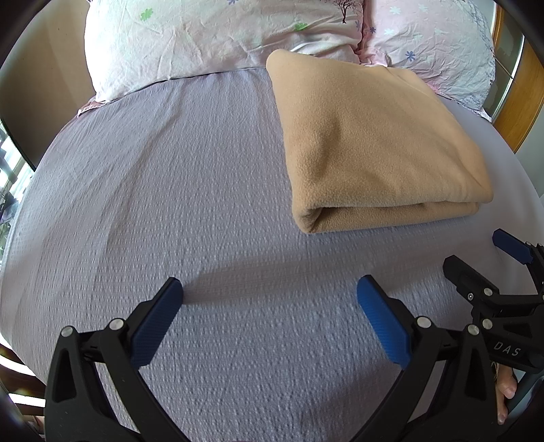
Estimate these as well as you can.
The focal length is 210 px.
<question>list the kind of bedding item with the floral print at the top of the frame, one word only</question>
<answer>Pillows</answer>
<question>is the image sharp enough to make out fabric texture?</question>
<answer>Yes, the weave of the fabric is clearly visible.</answer>
<question>I need to know which is nearer the camera, the surface at column 354, row 351 or the surface at column 137, row 210.</question>
<answer>the surface at column 354, row 351</answer>
<question>How far away from the viewer does the surface at column 341, row 386 sit? No need to be exact.</question>
<answer>It's 8 cm away.</answer>
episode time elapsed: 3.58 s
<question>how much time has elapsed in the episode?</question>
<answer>3.58 s have elapsed in the episode.</answer>
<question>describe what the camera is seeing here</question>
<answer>A folded tan cloth lies on a grey-lilac sheet in front of pale floral pillows, with black gripper fingers reaching in from the bottom and right edges.</answer>
<question>Depth check: which is nearer the camera, the grey-lilac bed sheet at column 169, row 203 or the surface at column 208, row 378?</question>
<answer>The surface at column 208, row 378 is in front.</answer>
<question>The surface at column 195, row 376 or the surface at column 252, row 240: which one is nearer the camera?</question>
<answer>The surface at column 195, row 376, by the look of it.</answer>
